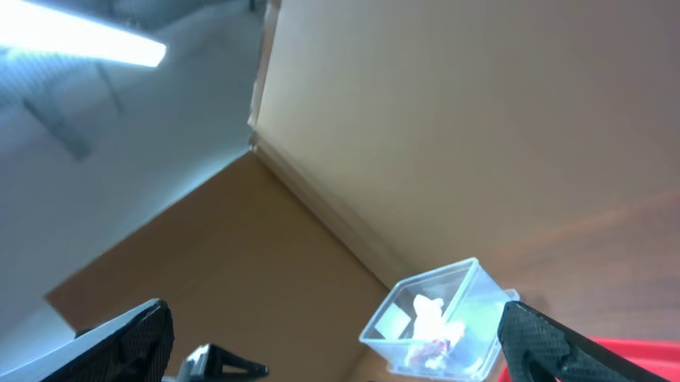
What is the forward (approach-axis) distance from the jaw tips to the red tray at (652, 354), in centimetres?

17.6

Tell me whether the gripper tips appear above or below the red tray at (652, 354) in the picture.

above

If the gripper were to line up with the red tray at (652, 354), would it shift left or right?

right

